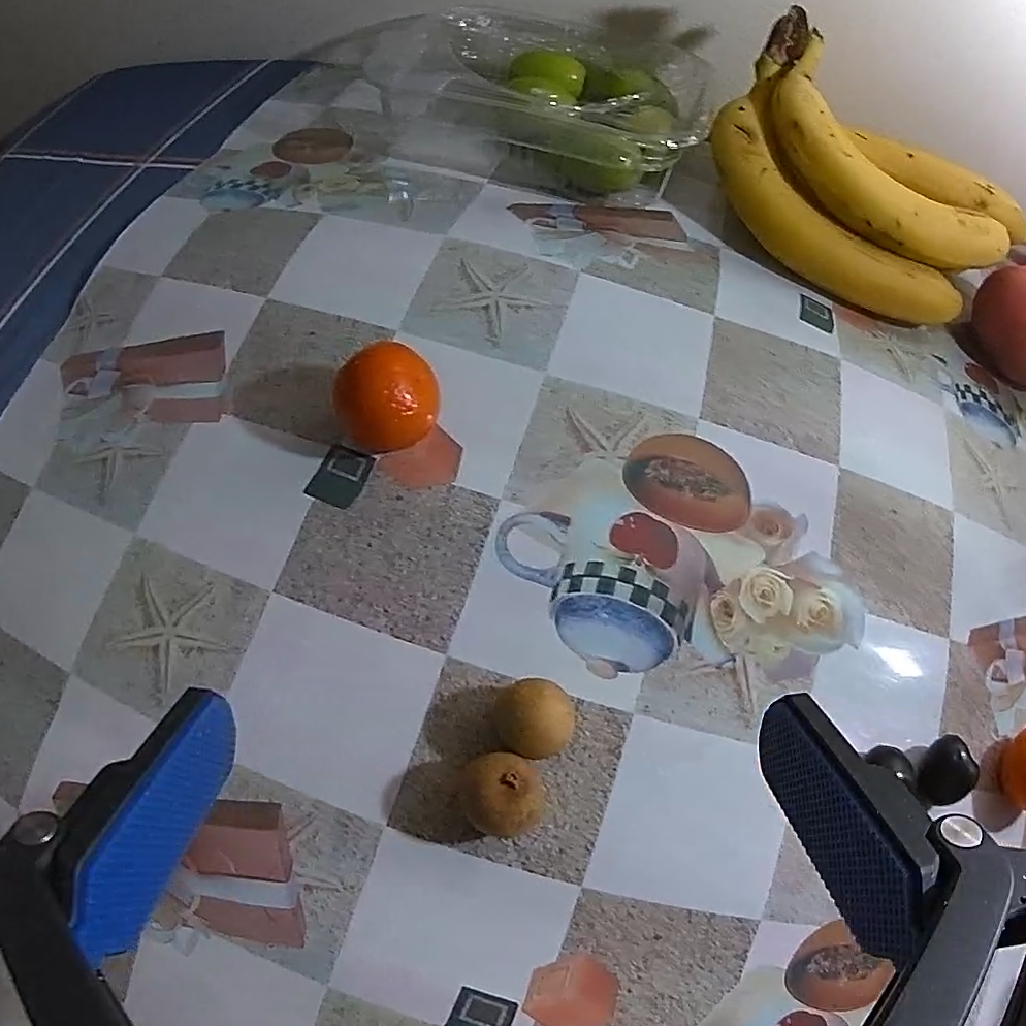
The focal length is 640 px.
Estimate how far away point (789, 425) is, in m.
0.25
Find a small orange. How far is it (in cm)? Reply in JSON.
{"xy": [386, 393], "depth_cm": 21.6}
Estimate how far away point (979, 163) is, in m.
0.28
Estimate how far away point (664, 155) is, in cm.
27.6
